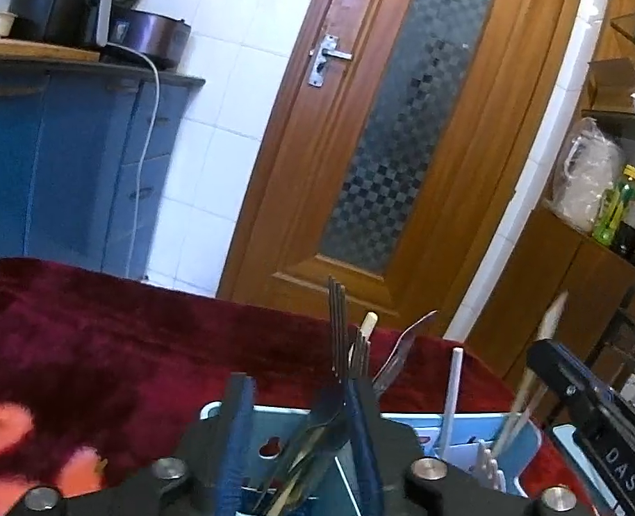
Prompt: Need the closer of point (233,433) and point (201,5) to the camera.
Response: Point (233,433).

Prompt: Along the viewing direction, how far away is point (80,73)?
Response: About 0.68 m.

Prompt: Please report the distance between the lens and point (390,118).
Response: About 1.33 m.

